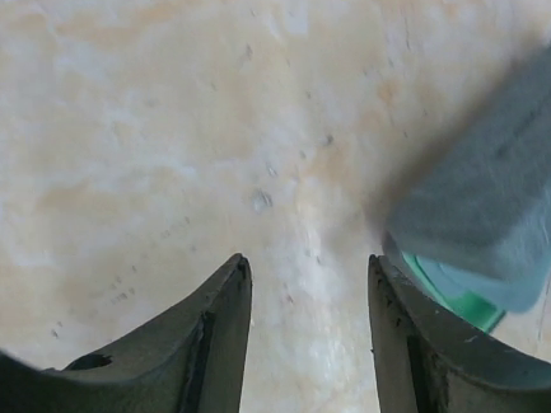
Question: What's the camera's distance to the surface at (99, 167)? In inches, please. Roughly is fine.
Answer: Estimated at 8 in.

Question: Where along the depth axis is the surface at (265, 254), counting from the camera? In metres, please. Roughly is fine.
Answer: Looks like 0.22 m.

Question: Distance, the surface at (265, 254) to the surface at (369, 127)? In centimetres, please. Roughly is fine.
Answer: Estimated: 8 cm.

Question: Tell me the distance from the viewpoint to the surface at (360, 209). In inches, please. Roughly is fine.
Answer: Looks like 9 in.

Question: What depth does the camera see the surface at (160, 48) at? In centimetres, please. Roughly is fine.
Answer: I'd estimate 21 cm.

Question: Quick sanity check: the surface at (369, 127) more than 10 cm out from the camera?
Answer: yes

